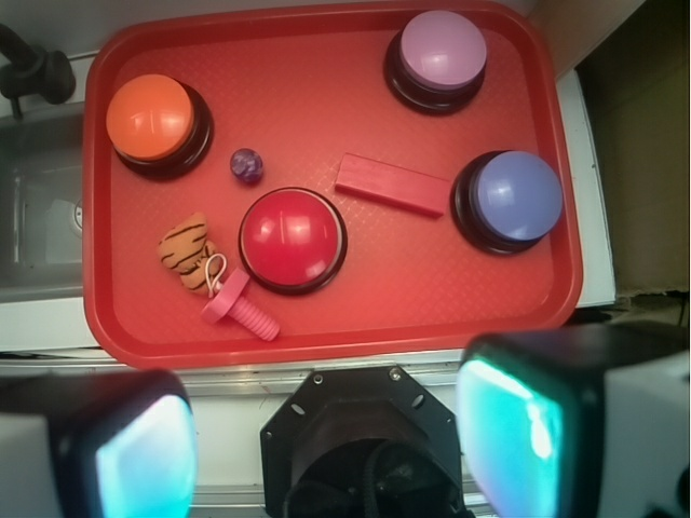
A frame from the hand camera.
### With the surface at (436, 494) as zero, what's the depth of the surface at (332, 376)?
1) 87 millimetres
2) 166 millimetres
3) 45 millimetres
1

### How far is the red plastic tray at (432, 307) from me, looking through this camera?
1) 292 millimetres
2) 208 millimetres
1

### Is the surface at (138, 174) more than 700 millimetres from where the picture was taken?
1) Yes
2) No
2

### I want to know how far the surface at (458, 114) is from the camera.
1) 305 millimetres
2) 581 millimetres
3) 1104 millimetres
1

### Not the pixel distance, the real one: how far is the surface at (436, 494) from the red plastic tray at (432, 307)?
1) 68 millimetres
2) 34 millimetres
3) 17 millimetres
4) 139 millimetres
4

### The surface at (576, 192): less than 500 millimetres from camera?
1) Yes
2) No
1

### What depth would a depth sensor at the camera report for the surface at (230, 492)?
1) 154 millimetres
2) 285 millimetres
2

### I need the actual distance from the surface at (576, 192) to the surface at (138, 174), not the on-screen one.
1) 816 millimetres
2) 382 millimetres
2

